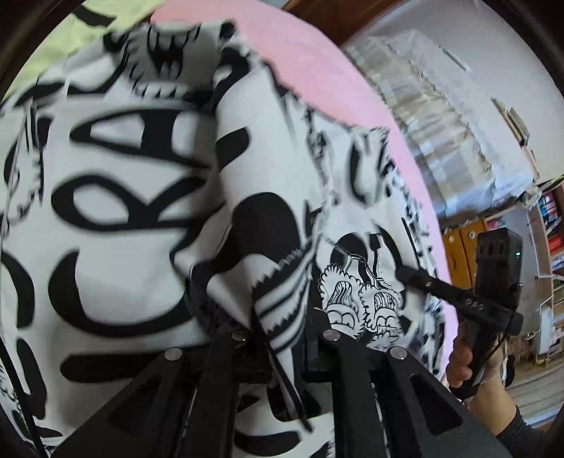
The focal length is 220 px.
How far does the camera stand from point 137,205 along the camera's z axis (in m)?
0.098

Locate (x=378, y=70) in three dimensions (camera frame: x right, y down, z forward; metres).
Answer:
(0.659, -1.143, 1.021)

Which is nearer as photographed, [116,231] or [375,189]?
[116,231]

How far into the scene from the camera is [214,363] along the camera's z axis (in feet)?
0.192

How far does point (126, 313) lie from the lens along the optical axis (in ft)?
0.265

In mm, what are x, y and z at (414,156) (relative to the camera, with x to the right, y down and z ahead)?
(728, -447, 956)

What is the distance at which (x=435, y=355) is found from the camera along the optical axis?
0.281m

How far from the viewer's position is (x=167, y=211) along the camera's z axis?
108 millimetres

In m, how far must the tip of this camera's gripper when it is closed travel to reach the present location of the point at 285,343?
0.065

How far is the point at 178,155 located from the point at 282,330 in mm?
117

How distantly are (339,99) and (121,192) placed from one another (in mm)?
428

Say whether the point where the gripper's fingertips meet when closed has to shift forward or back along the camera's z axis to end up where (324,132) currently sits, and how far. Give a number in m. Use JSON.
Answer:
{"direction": "forward", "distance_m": 0.049}

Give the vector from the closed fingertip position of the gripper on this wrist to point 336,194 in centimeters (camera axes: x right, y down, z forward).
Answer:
(4.6, -7.1, 4.1)

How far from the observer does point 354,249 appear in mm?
168

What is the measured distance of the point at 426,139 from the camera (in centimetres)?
87.9

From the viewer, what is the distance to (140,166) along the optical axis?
4.03 inches

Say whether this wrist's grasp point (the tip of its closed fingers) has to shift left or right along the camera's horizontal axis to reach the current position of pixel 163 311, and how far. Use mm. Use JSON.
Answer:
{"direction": "left", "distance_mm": 58}

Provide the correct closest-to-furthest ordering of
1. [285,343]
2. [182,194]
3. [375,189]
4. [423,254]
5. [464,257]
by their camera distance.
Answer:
1. [285,343]
2. [182,194]
3. [375,189]
4. [423,254]
5. [464,257]

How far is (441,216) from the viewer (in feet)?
3.124

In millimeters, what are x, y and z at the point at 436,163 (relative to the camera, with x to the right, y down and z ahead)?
(806, -393, 863)

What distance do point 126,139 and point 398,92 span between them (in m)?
1.449

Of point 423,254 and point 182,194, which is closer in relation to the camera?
point 182,194

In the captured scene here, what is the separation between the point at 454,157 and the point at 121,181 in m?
1.257

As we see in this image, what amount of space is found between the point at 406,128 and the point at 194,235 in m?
1.278

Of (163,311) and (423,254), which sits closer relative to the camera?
(163,311)

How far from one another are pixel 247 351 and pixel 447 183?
46.82 inches

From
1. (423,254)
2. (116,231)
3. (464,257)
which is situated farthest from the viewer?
(464,257)
